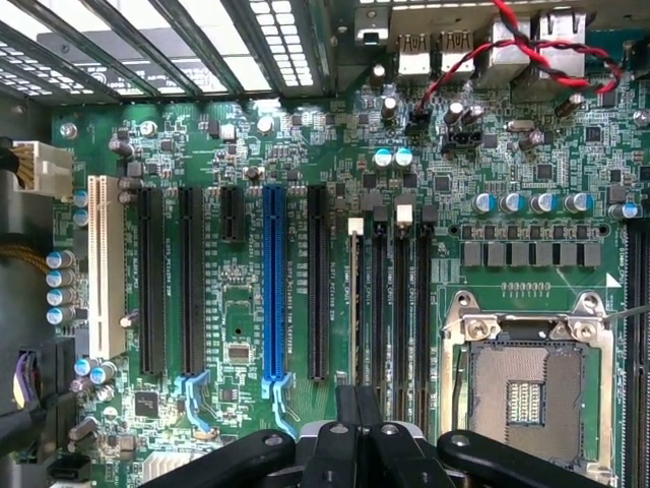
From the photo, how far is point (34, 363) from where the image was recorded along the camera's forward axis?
0.582 ft

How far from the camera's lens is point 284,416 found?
18.7cm

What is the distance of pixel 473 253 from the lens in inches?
7.09

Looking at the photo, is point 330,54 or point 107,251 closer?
point 330,54

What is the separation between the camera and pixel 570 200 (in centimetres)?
17.5

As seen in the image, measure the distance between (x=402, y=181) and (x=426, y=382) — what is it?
0.311 ft

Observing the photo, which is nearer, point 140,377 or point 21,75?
point 21,75

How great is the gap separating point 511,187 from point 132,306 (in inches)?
7.55

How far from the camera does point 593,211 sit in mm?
180

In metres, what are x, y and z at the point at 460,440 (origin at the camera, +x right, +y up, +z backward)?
(0.034, -0.048, -0.100)

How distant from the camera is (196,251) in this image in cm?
19.3

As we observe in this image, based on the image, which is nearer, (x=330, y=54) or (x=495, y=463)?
(x=495, y=463)

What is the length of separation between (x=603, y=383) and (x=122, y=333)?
8.96 inches

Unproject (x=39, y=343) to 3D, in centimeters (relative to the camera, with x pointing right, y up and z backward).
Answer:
(-14.1, -4.7, -19.5)

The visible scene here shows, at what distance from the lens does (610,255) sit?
17.9 cm

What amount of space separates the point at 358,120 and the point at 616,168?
119 millimetres

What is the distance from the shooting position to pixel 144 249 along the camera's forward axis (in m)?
0.19

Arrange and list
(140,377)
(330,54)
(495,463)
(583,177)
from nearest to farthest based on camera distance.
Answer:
(495,463), (330,54), (583,177), (140,377)

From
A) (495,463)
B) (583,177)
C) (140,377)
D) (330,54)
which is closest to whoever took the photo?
(495,463)

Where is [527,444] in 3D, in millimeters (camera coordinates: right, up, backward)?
(94, -91, -183)

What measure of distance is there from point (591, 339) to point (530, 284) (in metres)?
0.04

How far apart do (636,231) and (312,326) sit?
5.90 inches

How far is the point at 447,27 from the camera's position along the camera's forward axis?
164mm
